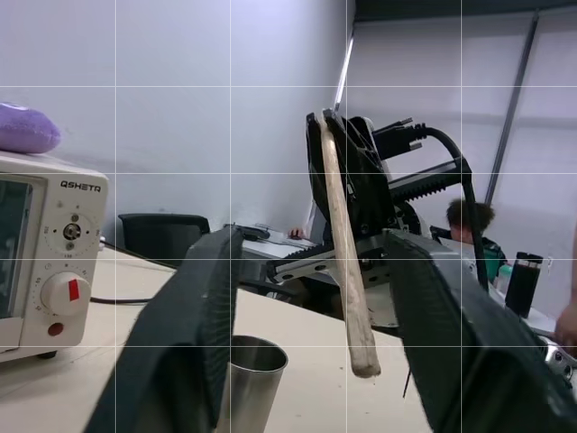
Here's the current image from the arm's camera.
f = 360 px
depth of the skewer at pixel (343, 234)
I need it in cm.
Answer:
13.3
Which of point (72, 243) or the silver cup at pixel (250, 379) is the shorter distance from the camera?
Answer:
silver cup at pixel (250, 379)
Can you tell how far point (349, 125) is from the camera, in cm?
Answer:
20.3
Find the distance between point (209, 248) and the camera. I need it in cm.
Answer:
8.3
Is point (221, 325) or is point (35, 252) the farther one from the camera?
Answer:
point (35, 252)
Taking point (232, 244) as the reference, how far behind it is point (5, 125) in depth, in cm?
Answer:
24.0
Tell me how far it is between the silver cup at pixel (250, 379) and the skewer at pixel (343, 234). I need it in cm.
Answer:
18.9
